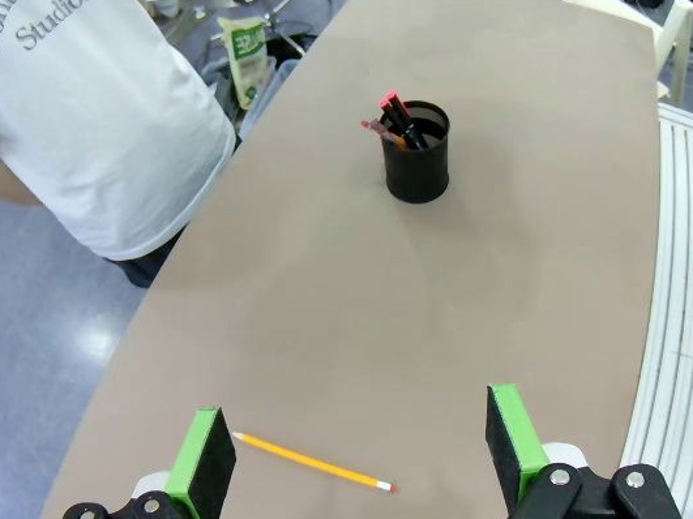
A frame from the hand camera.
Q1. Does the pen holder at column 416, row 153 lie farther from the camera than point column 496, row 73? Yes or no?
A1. no

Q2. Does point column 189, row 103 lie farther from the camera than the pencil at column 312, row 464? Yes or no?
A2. yes

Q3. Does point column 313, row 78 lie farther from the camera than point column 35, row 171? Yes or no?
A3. yes

